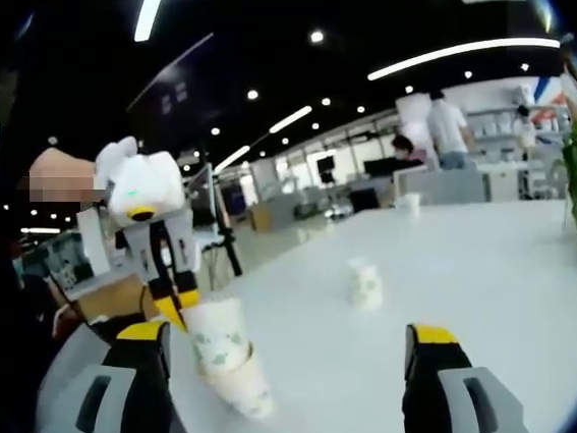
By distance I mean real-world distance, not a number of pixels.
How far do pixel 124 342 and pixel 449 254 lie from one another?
23.84 inches

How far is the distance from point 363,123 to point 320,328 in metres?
6.158

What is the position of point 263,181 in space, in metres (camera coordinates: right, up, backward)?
(-0.676, 0.930, -5.717)

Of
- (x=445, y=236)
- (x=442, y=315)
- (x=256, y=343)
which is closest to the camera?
(x=442, y=315)

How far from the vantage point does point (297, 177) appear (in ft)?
18.904

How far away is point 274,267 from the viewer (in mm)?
721

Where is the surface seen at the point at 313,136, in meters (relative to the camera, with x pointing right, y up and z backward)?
(0.705, 2.237, -5.688)

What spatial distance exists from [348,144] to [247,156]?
2789 millimetres

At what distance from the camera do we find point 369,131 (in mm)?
5378

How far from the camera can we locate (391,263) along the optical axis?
0.504m

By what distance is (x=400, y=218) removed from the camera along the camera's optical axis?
34.75 inches

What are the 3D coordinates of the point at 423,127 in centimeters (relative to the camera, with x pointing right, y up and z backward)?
(218.6, 147.6, -279.8)

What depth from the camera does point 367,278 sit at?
35.5 cm

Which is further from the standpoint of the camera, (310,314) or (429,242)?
(429,242)

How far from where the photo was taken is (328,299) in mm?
433

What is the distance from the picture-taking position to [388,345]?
0.245m

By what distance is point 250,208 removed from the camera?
5.676 m

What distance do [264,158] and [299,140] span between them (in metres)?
1.101

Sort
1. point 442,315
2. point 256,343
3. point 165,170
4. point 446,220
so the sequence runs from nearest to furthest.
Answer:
point 165,170 < point 442,315 < point 256,343 < point 446,220

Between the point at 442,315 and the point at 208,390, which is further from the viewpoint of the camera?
the point at 442,315

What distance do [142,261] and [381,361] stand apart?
321mm

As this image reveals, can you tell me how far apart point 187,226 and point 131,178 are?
8.3cm

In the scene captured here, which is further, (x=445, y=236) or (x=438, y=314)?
(x=445, y=236)
